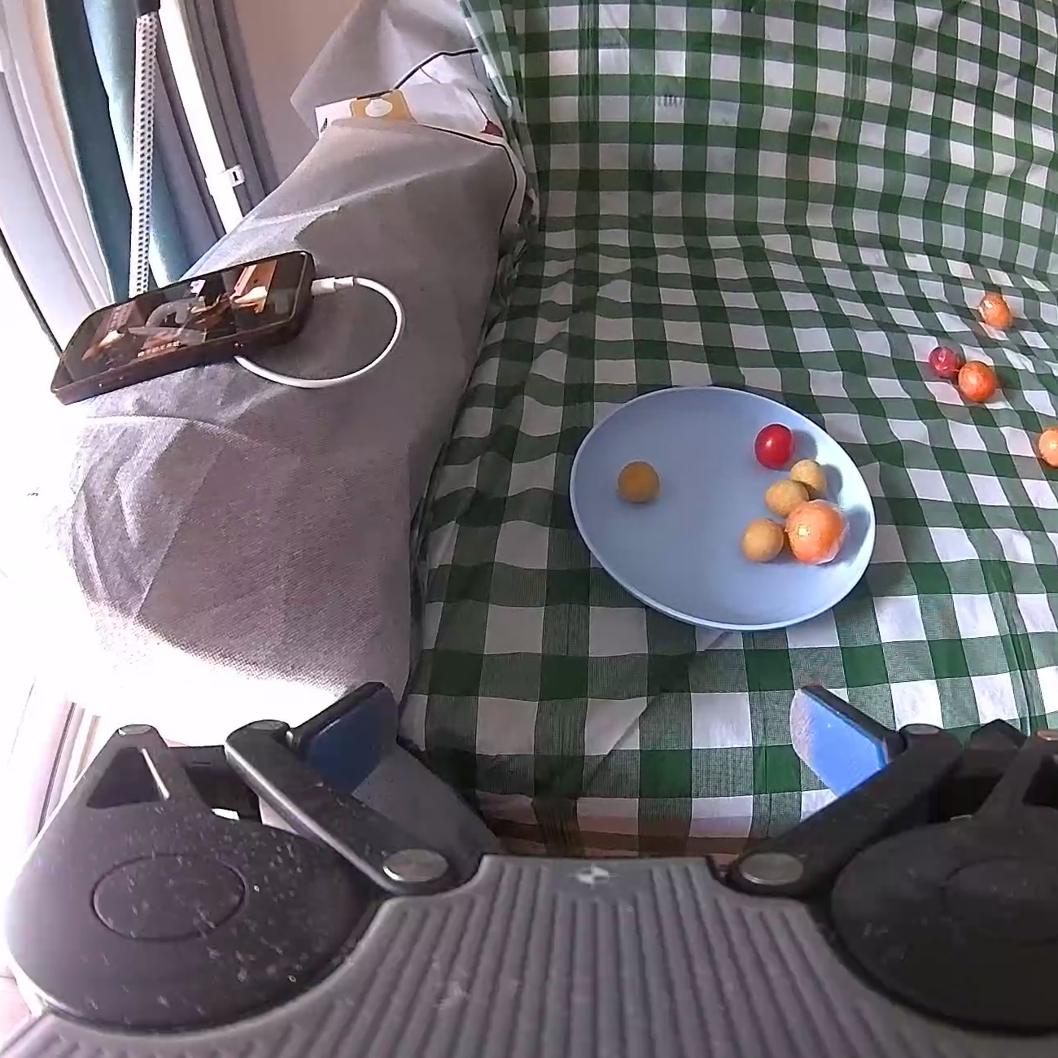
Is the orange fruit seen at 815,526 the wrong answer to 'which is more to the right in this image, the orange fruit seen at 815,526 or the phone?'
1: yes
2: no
2
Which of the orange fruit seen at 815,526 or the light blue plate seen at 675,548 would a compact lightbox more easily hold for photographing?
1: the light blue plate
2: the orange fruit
2
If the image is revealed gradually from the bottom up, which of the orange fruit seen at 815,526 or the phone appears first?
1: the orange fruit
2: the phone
1
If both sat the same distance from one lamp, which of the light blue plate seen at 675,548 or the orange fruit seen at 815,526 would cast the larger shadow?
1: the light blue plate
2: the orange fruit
1
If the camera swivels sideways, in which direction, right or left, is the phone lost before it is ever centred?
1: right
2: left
1
